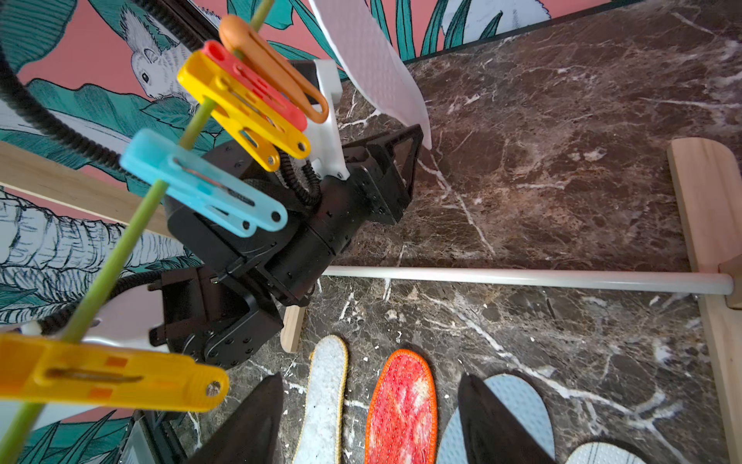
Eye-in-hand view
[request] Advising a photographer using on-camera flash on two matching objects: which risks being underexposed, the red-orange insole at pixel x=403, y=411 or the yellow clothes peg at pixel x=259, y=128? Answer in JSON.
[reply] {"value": "the red-orange insole"}
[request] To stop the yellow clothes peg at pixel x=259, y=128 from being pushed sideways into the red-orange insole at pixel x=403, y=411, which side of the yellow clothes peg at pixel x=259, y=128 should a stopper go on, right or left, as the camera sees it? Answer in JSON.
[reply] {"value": "right"}
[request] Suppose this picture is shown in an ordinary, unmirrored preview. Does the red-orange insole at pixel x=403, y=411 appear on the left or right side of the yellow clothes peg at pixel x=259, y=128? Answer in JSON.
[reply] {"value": "right"}
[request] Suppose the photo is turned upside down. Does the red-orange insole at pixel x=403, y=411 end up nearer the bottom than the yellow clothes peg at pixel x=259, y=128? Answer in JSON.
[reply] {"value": "no"}
